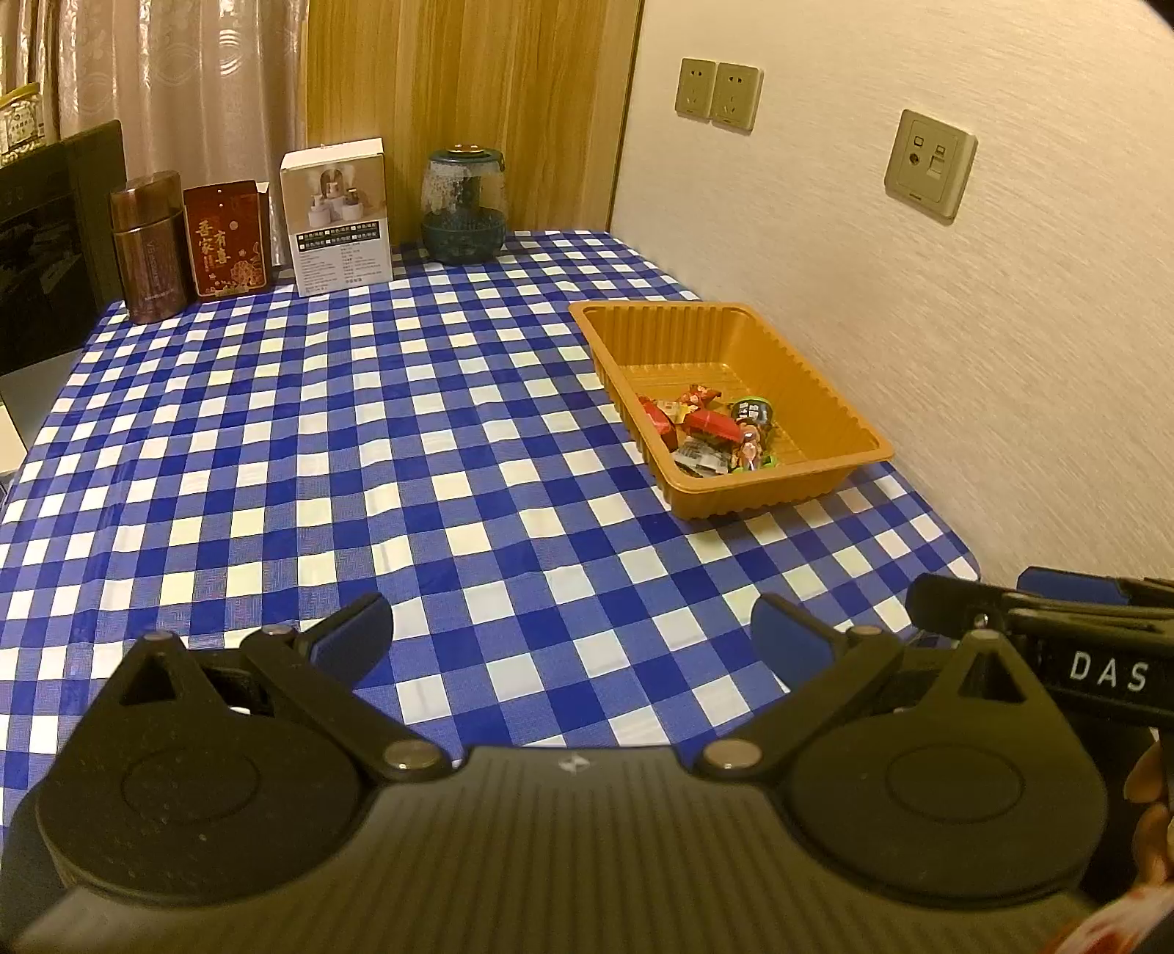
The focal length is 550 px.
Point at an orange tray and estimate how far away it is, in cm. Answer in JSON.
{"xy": [654, 349], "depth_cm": 57.5}
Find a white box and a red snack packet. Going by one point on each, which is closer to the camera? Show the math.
White box: pixel (332, 187), depth: about 57.3 cm
Red snack packet: pixel (719, 425), depth: about 44.1 cm
Comparison: 44.1 < 57.3
Closer: red snack packet
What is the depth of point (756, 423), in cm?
47.6
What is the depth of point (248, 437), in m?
0.44
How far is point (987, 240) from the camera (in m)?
0.34
